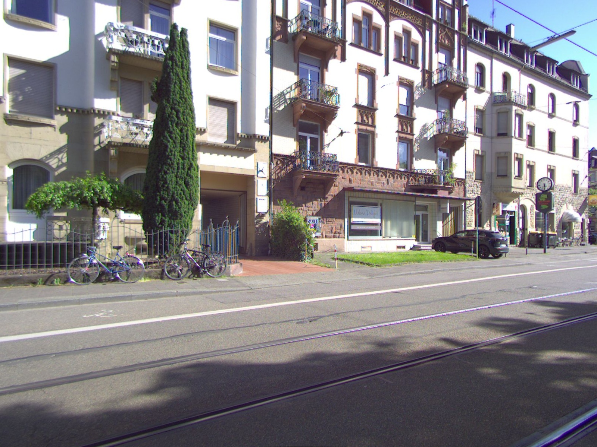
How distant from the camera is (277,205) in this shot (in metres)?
19.2

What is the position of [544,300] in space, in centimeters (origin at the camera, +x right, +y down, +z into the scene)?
(523, 157, 772)

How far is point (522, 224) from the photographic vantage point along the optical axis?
32352 millimetres

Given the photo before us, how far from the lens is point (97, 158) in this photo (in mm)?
14634

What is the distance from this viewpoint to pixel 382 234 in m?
23.0

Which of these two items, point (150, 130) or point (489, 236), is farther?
point (489, 236)

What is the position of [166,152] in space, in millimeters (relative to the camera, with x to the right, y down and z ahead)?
(-3882, -2009, 10871)

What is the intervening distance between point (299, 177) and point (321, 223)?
309 cm

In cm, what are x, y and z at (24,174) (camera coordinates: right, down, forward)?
(-1050, -181, 1425)

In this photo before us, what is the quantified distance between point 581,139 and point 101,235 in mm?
45430

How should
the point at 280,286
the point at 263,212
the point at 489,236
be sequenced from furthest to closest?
the point at 489,236, the point at 263,212, the point at 280,286

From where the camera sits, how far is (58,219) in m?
14.3

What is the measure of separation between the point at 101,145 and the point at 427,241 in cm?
1986

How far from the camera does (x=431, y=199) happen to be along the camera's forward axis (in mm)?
25633

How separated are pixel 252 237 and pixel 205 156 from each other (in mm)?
4306

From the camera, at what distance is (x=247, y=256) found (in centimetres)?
1647

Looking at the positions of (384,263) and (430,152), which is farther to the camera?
(430,152)

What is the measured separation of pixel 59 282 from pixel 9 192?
715cm

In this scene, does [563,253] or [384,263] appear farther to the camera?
[563,253]

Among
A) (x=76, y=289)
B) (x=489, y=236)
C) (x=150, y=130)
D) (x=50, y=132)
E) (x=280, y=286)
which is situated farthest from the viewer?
(x=489, y=236)

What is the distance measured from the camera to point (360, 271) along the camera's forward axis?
1297 cm

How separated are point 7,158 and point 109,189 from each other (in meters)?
5.97

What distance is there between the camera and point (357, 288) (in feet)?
30.2
